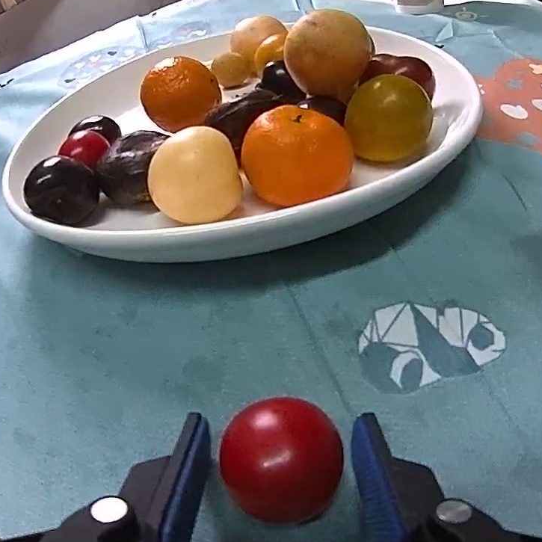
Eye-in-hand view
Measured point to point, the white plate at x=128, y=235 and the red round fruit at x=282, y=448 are 85 millimetres apart.
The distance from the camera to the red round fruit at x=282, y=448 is 102 millimetres.
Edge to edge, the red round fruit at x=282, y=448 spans 30 millimetres.
